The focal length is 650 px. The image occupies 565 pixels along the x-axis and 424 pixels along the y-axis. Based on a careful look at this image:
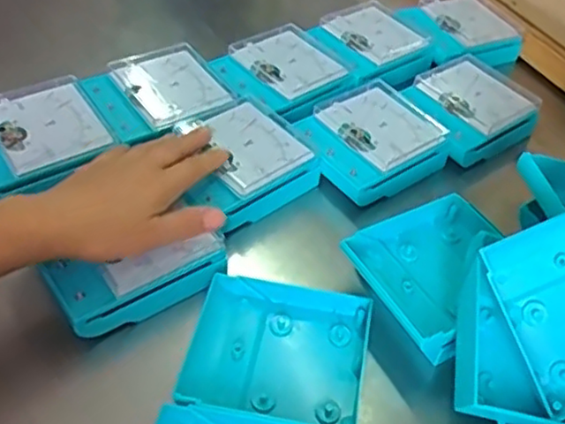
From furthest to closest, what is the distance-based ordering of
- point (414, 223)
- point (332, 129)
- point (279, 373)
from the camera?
point (332, 129)
point (414, 223)
point (279, 373)

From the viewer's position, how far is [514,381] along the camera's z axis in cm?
41.0

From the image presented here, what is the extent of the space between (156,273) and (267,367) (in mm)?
100

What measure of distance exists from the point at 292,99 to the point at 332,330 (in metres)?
0.237

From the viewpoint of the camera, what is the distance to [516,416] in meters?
0.397

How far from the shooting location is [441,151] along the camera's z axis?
57.3cm

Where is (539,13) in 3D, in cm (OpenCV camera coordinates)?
(30.7, -23.6, 74.5)

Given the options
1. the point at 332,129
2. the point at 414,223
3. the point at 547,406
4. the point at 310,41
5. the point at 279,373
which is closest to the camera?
the point at 547,406

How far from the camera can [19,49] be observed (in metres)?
1.500

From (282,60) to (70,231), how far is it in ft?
1.034

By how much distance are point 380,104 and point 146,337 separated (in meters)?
0.298

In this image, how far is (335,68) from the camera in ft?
2.056

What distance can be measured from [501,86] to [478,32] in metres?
0.094

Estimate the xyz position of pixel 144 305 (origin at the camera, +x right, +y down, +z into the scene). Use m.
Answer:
(-0.095, 0.064, 0.458)

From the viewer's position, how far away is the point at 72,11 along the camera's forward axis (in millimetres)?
1479

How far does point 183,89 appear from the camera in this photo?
59.6 centimetres

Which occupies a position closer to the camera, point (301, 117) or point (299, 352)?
point (299, 352)

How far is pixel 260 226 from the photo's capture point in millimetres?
543

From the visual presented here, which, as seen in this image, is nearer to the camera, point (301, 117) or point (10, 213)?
point (10, 213)

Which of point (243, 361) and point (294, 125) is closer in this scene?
point (243, 361)

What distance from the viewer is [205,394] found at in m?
0.411

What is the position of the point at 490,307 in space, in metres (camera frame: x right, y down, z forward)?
(0.137, 0.063, 0.423)

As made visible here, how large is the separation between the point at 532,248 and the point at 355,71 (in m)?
0.292
